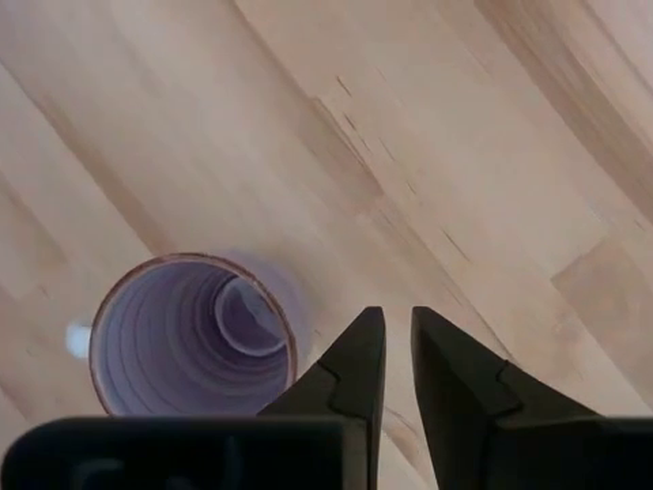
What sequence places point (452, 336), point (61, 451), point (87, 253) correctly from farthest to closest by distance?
point (87, 253)
point (452, 336)
point (61, 451)

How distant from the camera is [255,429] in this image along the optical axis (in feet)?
0.116

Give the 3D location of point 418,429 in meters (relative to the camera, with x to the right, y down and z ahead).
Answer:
(0.058, 0.117, 0.274)

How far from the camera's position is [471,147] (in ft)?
0.864

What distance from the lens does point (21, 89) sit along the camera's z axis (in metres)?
0.296

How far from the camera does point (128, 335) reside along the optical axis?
20.0 centimetres

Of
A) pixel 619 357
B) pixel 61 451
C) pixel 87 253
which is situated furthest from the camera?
pixel 87 253

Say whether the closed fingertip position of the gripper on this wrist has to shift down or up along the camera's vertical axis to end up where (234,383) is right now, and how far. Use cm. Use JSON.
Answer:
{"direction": "down", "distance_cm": 5.7}

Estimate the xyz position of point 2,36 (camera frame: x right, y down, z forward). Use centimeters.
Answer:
(-20.5, -13.3, 29.6)

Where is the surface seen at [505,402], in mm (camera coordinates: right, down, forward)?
(25, 22, 60)

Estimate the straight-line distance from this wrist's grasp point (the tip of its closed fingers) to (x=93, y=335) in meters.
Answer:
0.135

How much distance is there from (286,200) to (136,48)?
13.5 cm

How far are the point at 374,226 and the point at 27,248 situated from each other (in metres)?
0.225

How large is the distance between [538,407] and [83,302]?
302 millimetres

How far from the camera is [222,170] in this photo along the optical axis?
11.12 inches

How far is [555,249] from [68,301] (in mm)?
311

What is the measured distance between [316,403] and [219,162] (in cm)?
24.2

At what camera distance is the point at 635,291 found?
25.4cm

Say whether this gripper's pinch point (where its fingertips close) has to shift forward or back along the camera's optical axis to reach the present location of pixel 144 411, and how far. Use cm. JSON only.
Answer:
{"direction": "forward", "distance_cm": 8.3}

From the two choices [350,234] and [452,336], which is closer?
[452,336]

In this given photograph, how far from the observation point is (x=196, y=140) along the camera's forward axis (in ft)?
0.931

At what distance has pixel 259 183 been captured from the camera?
0.280m

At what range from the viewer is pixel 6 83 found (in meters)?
0.297

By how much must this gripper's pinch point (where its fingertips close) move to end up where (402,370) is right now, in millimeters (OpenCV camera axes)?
(28, 60, 166)

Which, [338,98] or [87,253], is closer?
[338,98]

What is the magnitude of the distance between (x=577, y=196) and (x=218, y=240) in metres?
0.224

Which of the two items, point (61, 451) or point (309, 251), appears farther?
point (309, 251)
